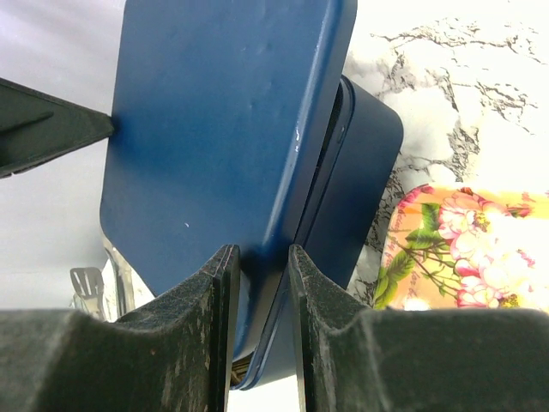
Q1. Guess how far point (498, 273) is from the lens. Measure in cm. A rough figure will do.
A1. 15 cm

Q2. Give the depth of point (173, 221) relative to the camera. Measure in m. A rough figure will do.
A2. 0.19 m

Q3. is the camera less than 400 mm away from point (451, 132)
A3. yes

